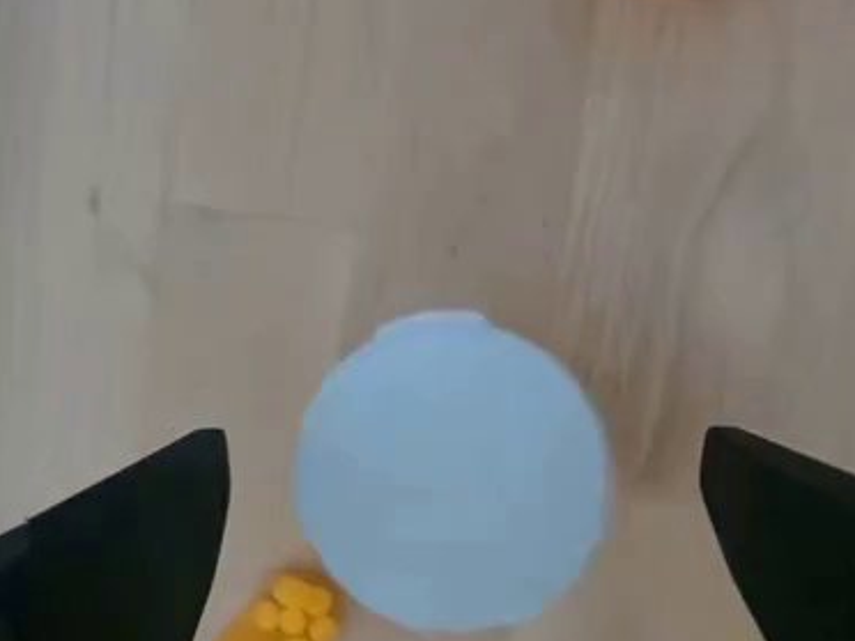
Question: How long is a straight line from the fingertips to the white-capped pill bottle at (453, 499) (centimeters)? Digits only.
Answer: 0.9

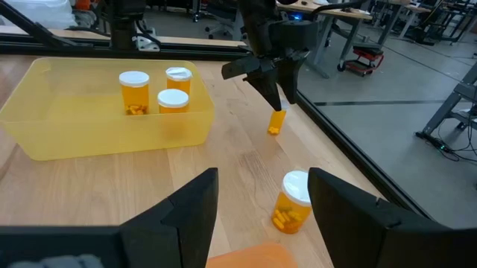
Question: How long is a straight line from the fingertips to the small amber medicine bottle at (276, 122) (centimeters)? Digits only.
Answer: 32.2

